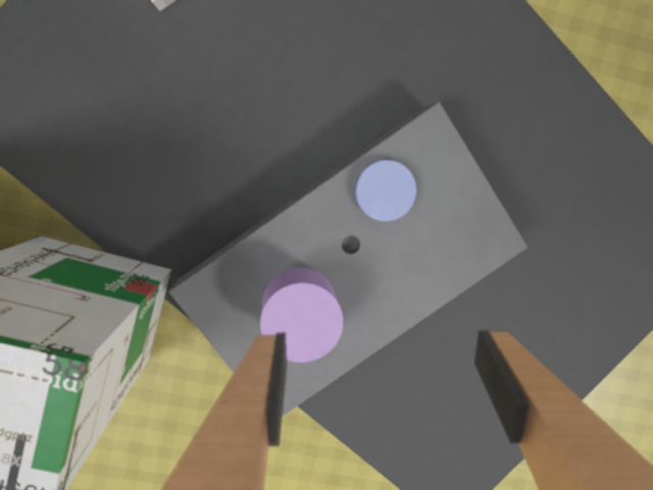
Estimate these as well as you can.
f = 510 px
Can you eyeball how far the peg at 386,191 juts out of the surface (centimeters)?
0.6 cm
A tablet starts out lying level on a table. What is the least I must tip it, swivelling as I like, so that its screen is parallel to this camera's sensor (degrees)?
11 deg
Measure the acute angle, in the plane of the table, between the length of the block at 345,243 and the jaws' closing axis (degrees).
34 deg
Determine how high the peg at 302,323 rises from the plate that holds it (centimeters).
3.2 cm
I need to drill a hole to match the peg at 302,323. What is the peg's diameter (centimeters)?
3.7 cm
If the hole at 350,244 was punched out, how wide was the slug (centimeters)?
1.0 cm
